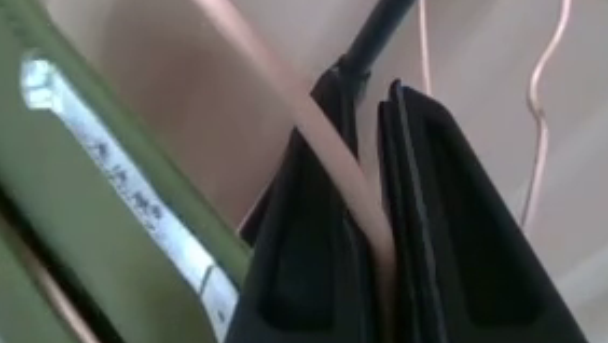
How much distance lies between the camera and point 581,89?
78.9 cm

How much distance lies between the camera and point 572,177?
2.990 ft

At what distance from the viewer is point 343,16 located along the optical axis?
72.5 centimetres

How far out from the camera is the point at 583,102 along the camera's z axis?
0.81 meters

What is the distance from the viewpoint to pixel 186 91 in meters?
0.86

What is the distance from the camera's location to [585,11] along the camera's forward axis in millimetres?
700

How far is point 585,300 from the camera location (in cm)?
115.7

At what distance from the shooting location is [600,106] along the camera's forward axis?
0.81m
